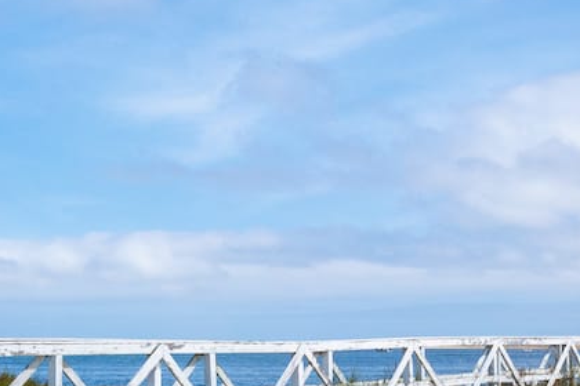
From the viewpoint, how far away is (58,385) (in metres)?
10.9

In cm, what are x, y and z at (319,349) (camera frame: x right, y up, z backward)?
(38, -199, -1348)

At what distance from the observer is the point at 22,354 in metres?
10.4

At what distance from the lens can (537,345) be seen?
1741 cm

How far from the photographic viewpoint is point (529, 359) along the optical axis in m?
62.4

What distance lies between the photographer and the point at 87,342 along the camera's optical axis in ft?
35.7

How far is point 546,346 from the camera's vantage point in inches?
710

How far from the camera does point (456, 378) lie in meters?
15.6

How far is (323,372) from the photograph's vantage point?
46.2 feet

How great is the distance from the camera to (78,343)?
10.8 meters
